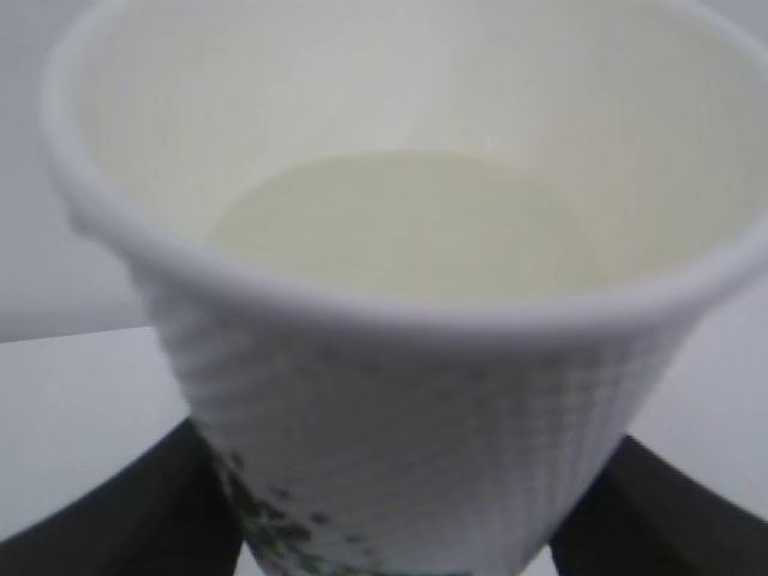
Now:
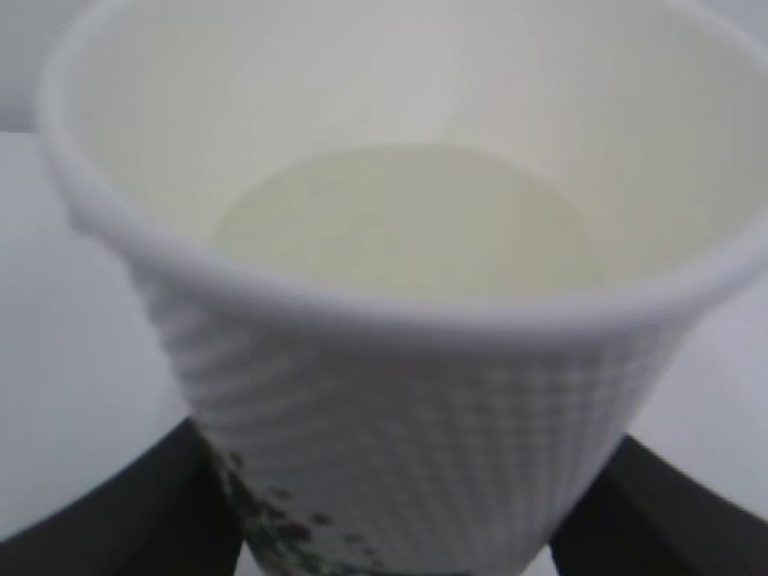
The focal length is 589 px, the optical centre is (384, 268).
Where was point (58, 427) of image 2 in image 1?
out of view
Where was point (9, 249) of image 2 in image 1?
out of view
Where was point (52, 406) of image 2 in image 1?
out of view
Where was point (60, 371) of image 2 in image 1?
out of view
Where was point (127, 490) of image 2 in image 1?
on the gripper
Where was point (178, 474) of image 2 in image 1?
on the gripper
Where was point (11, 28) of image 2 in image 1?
out of view
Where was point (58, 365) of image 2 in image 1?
out of view
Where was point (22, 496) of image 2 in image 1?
out of view
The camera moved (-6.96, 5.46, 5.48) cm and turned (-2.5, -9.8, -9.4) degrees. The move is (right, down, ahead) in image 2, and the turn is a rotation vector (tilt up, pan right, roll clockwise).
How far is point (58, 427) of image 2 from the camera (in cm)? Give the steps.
In image 1: out of view, so can't triangulate
Depth by eye ≈ 15.5 cm
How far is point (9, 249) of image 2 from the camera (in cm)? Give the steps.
In image 1: out of view, so can't triangulate
Depth by eye ≈ 20.9 cm
